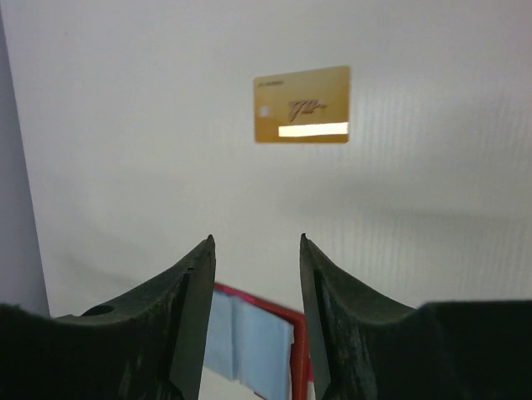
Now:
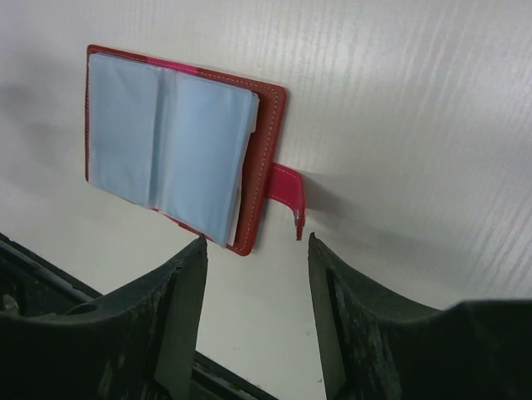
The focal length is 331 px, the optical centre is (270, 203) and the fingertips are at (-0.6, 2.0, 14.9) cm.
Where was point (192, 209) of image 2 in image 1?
[261, 386]
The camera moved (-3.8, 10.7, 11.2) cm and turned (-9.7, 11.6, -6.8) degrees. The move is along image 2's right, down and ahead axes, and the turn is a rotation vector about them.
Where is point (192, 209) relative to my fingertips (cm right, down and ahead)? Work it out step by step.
In image 1: (261, 386)
Lens distortion: small
Without the rotation = (261, 386) rotated by (9.7, -11.6, 6.8) degrees = (178, 317)
Shift in y = 317 − 209 = 108 px
Pixels from centre = 317 − 203 = 114 px
Depth = (focal length × move down − pixels from centre × move ahead) / shift = (331 × 10.7 − 114 × 11.2) / 108 = (3541.7 − 1276.8) / 108 = 2264.9 / 108 = 21.0 cm
Right of the camera = (x − centre x) × depth / focal length = (192 − 270) × 21.0 / 331 = -4.9 cm
Down from the camera = (y − centre y) × depth / focal length = (209 − 203) × 21.0 / 331 = 0.4 cm
From the fingertips = (right, down, depth) − fingertips = (-4.9, 0.4, 21.0) − (-0.6, 2.0, 14.9) = (-4.3, -1.6, 6.1) cm
Would the fingertips close on that exact spot? no
